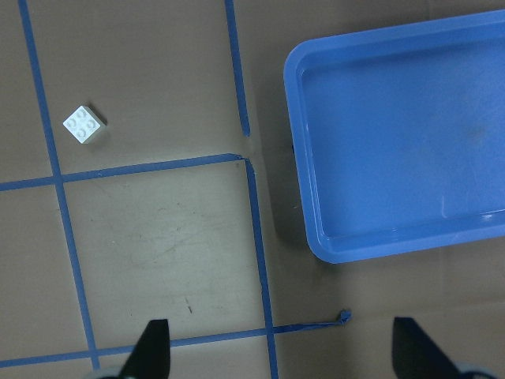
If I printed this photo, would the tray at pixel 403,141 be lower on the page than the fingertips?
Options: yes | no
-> no
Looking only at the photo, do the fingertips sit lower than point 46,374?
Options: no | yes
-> no
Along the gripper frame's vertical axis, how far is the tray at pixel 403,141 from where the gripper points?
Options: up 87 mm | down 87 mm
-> up 87 mm
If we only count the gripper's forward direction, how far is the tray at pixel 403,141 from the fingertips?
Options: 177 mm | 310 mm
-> 310 mm
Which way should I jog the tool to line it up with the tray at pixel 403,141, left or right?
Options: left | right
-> right
